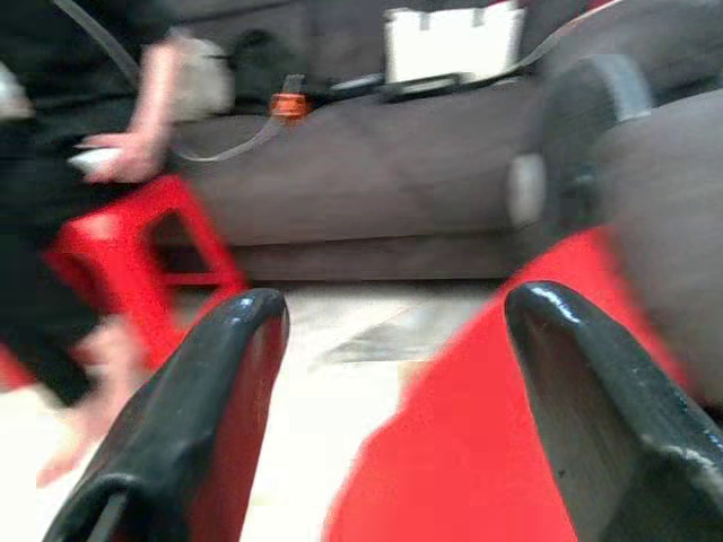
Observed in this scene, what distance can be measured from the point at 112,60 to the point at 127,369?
614mm

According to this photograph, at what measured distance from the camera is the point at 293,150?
1.012 meters

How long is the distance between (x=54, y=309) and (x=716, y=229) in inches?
38.22

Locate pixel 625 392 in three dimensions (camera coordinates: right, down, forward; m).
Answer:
(0.037, 0.018, 0.064)

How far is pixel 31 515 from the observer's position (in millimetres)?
834

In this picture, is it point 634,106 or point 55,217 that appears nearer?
point 634,106

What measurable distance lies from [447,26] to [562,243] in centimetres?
86.0

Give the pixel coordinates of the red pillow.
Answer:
(476,451)

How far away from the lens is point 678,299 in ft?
0.949

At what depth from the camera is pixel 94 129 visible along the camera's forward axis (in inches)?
33.73

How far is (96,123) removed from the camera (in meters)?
0.863

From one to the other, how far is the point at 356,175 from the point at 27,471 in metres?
0.899

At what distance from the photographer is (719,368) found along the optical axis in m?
0.277

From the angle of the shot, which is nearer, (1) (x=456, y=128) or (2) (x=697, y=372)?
(2) (x=697, y=372)

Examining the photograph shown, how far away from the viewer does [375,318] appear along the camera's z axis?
111.5 cm

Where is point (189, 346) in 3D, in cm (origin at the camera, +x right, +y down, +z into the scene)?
(-2.7, 1.2, 7.0)

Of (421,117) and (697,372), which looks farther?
(421,117)

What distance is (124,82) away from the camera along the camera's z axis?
90.2cm
